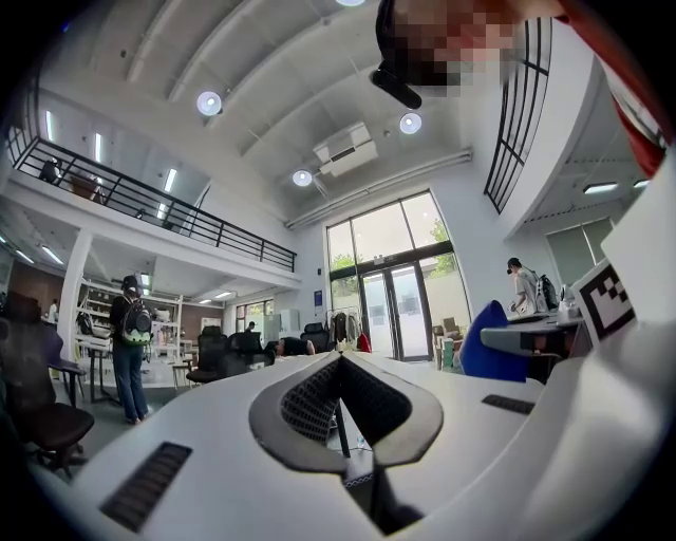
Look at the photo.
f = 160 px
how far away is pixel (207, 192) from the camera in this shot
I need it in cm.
approximately 340.8 cm
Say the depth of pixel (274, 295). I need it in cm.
approximately 594.8 cm
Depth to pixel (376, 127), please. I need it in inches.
approximately 136.9 in
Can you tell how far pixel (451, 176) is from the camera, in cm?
approximately 365.3 cm
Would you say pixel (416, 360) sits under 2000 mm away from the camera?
no
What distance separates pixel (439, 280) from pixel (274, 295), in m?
approximately 5.631 m
